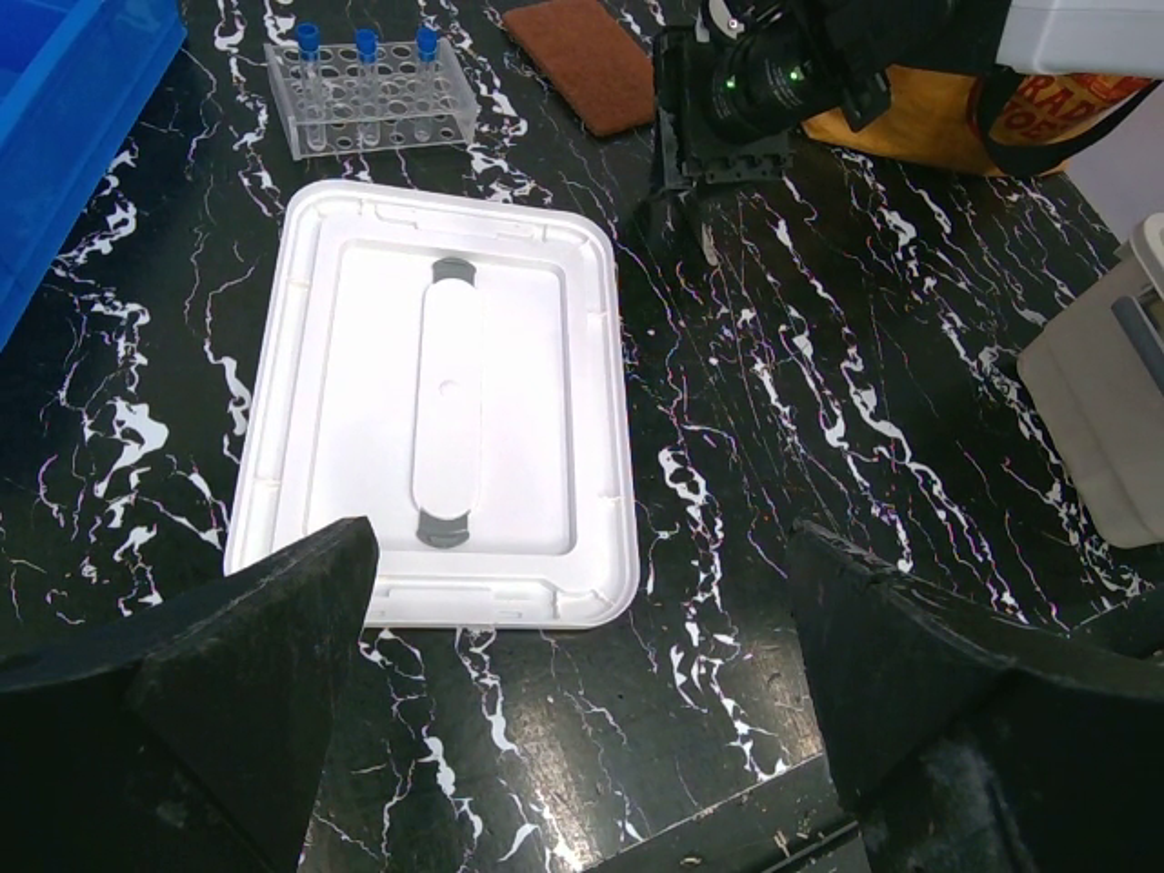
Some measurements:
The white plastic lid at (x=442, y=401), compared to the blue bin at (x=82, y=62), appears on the right side in the image.
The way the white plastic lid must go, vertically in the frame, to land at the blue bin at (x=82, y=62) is up.
